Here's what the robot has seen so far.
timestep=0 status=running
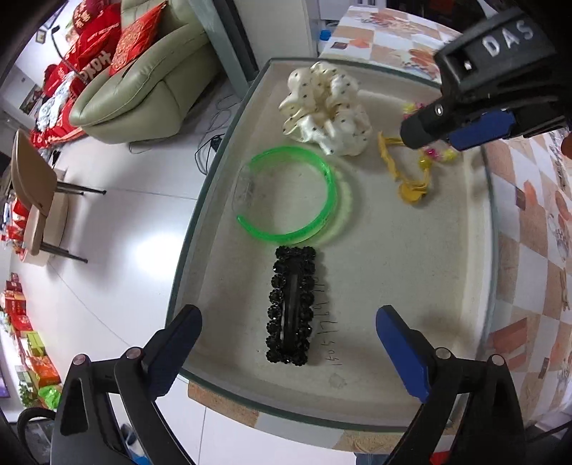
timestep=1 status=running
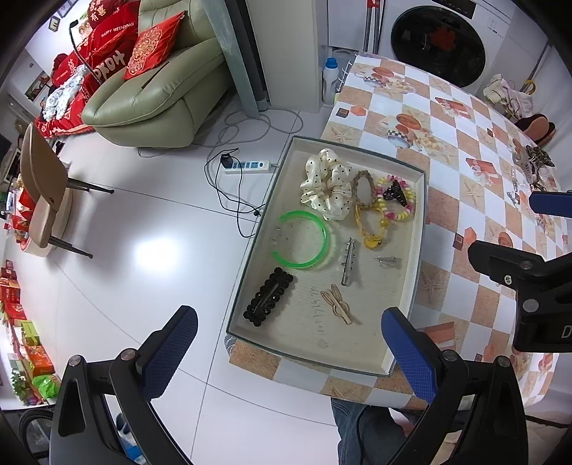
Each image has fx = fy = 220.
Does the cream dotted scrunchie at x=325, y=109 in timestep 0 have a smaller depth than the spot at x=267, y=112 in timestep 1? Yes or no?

yes

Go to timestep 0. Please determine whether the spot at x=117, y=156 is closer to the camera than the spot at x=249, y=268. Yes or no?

no

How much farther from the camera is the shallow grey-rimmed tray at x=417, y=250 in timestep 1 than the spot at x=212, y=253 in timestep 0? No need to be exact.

4 inches

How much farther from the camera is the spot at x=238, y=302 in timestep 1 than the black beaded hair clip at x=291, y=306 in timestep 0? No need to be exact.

5 inches

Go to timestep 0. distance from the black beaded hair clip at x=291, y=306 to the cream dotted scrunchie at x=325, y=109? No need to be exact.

~6 inches

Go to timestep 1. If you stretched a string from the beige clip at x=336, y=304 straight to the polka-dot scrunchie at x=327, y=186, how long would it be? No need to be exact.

~6 inches

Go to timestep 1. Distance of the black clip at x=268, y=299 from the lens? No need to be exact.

~11 inches

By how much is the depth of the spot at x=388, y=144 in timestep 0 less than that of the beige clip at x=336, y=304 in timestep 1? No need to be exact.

4 inches

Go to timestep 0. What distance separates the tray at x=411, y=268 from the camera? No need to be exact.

~5 inches

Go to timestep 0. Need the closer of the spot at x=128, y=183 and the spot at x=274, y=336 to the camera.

the spot at x=274, y=336

